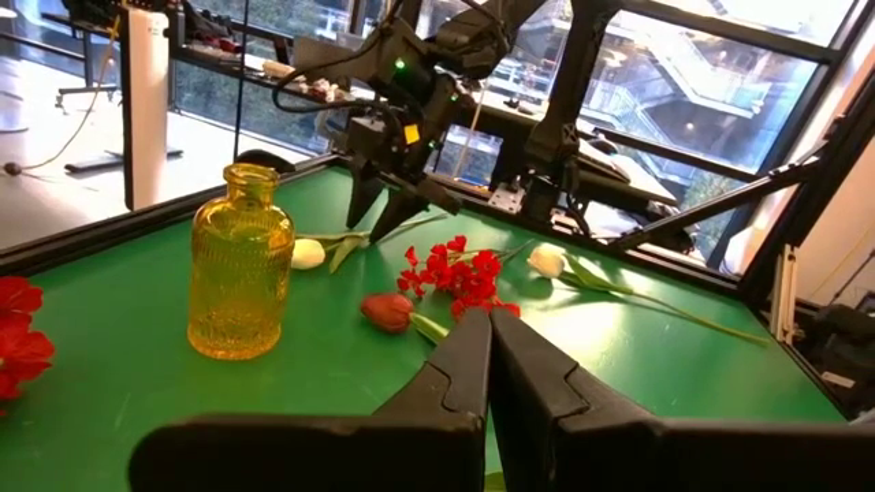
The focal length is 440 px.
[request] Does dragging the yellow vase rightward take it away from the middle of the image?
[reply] No
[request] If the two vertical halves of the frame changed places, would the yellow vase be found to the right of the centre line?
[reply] Yes
